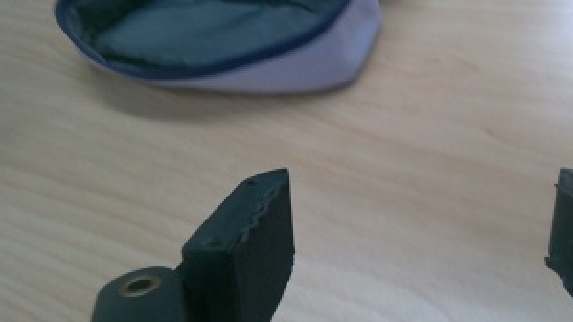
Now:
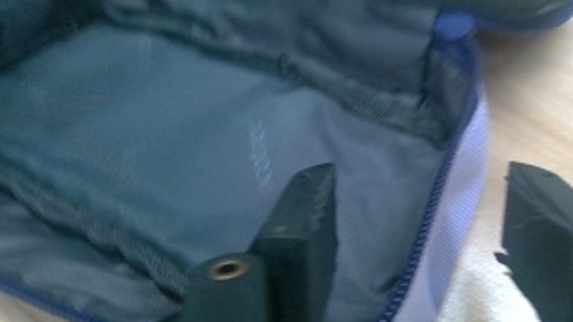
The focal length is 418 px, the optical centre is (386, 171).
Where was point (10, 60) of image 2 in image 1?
moved
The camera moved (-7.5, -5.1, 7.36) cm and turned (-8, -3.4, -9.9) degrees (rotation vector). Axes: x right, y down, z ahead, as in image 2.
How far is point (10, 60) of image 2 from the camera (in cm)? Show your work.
In image 1: it moved, so can't triangulate
Depth ≈ 18.2 cm
